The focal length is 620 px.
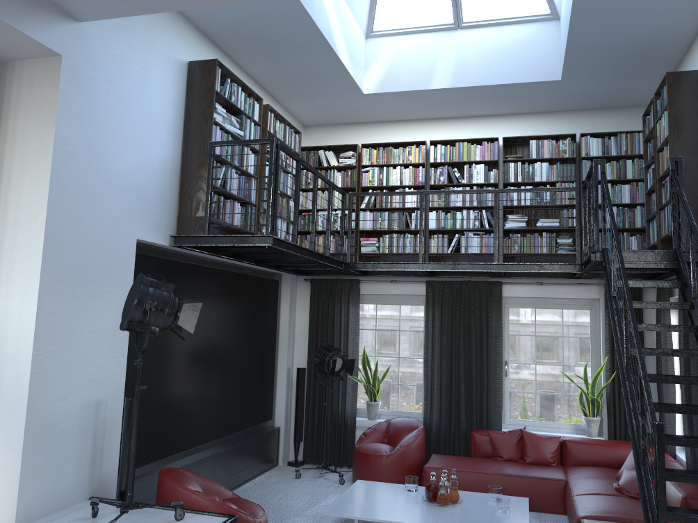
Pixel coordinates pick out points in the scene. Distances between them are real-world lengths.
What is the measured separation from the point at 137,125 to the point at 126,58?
512mm

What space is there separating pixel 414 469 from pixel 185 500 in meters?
3.24

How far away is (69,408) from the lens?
420 centimetres

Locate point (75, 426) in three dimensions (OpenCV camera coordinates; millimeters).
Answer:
(-1872, 1131, 4261)

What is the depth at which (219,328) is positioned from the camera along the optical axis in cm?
649

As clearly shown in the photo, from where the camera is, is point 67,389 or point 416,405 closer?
point 67,389

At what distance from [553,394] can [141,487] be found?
4791 millimetres

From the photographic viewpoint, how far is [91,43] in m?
4.33

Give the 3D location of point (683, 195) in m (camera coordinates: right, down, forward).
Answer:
(2.72, -0.54, 5.00)

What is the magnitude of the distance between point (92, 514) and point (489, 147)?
5.78 meters

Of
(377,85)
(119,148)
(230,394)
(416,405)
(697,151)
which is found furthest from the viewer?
(416,405)

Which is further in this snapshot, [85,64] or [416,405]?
[416,405]

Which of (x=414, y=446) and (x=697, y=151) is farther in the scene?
(x=414, y=446)

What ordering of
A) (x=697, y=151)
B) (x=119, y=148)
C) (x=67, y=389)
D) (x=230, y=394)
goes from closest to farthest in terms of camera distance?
(x=67, y=389), (x=119, y=148), (x=697, y=151), (x=230, y=394)

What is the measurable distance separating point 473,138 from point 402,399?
11.3 ft

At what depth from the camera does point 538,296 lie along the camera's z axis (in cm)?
750

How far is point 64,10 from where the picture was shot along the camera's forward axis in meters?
4.06

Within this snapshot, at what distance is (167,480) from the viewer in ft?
14.5

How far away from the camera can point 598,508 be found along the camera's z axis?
516cm

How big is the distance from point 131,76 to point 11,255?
5.52 ft

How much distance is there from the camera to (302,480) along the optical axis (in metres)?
7.20

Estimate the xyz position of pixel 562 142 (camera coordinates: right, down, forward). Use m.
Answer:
(2.56, -1.43, 7.34)

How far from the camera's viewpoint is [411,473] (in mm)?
6872
